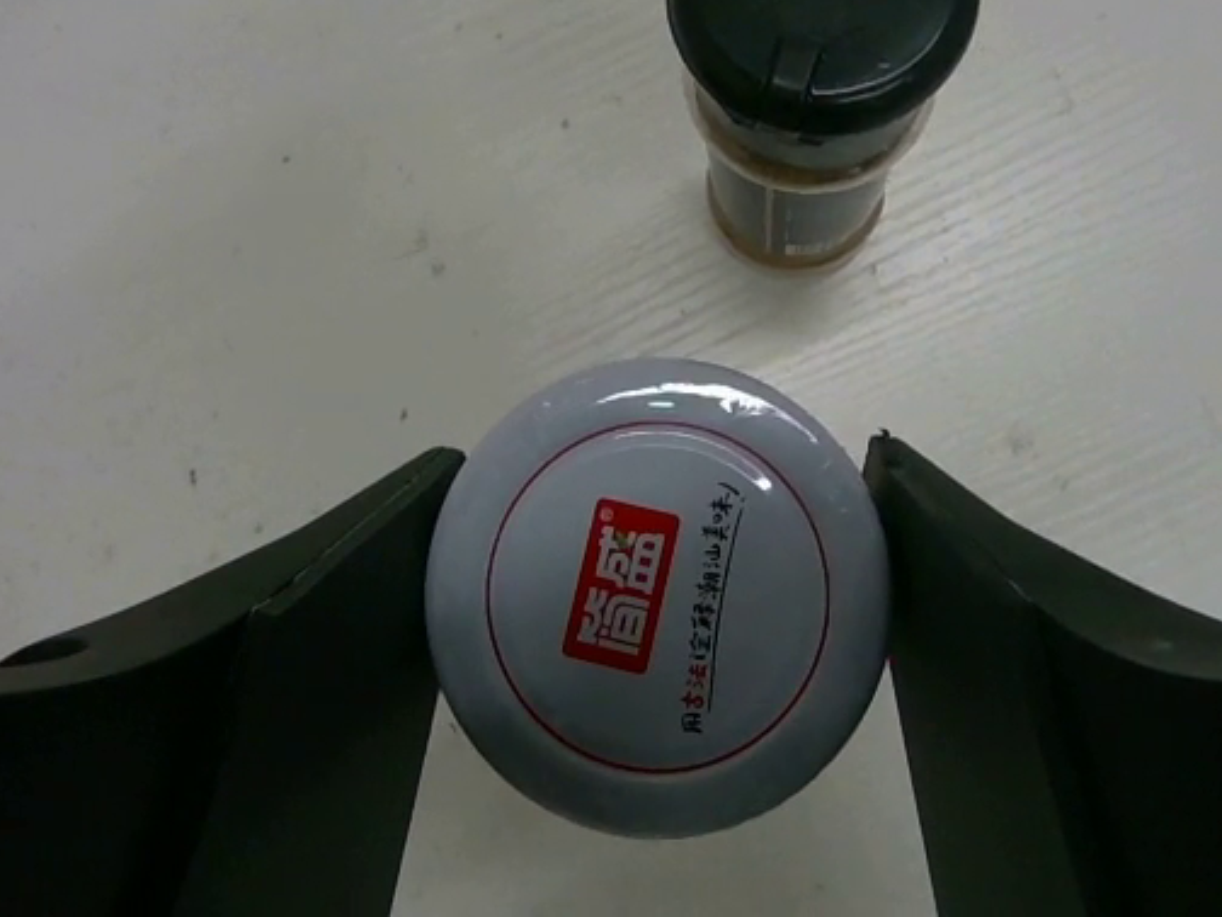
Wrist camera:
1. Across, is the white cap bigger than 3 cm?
yes
